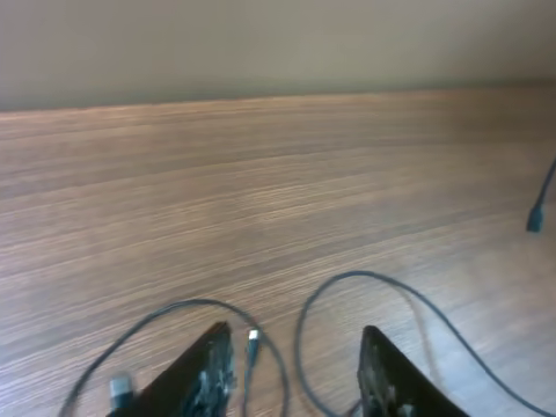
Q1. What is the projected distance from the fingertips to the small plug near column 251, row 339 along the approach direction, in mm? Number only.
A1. 181

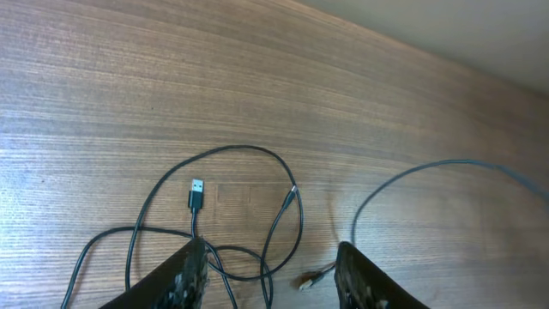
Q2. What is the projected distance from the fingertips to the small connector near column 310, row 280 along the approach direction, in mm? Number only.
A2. 155

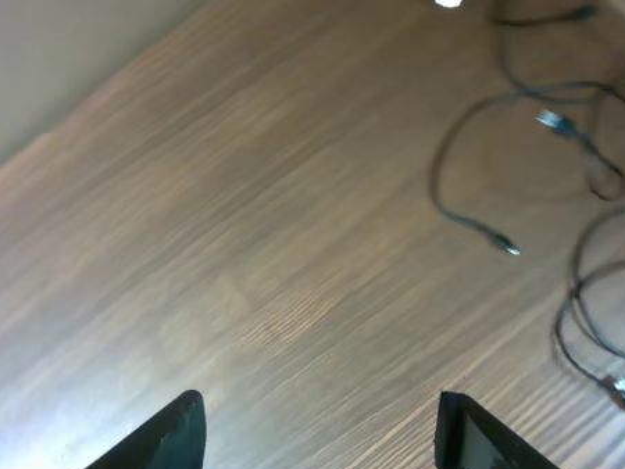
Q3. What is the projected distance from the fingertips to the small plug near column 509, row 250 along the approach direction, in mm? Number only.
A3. 319

